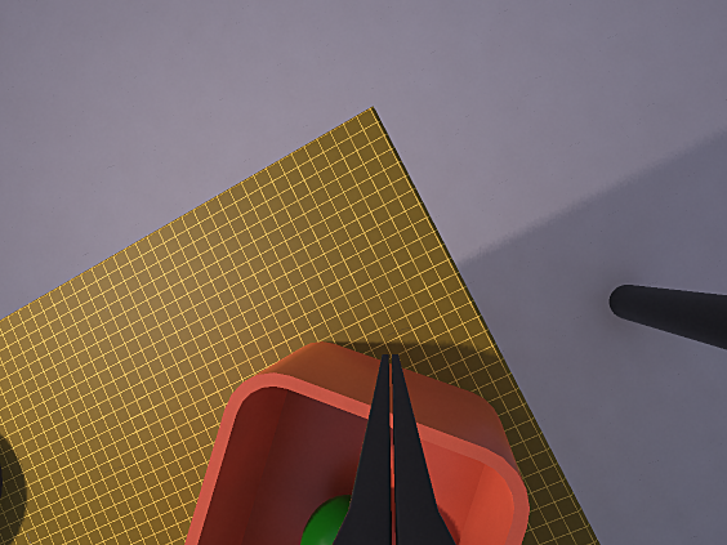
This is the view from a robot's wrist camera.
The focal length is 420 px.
Query: How far back from the lens is the bin at (319, 458)? (Unit: millimeters) Format: JSON
Result: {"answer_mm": 300}
Query: What depth does the camera see pixel (147, 148) at? (Unit: millimeters) Format: JSON
Result: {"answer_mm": 1320}
Query: Looking at this photo, what's the depth of pixel (17, 0)? (Unit: millimeters) Format: JSON
Result: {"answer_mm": 1396}
Query: Along the viewing direction, how far away is pixel (94, 537)? (Unit: millimeters) Format: JSON
Result: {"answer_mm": 338}
Query: Depth estimate for pixel (462, 186), please. (Unit: millimeters) Format: JSON
Result: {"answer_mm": 1148}
Query: Tell me how far into the scene pixel (128, 41) sits, measured from the camera. (Unit: millimeters) Format: JSON
Result: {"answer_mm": 1325}
